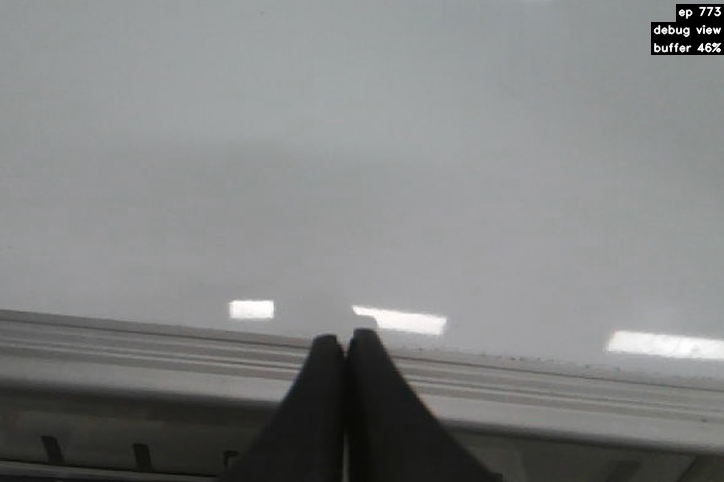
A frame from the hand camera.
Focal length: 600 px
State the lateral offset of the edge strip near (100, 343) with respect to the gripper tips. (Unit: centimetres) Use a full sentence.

Seen from the wrist camera, the edge strip near (100, 343) is offset from the fingertips by 6.9cm to the left.

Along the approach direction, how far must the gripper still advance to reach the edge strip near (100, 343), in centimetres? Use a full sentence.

Moving straight along its axis, the tool tip reaches the level of the edge strip near (100, 343) after 4.7cm.

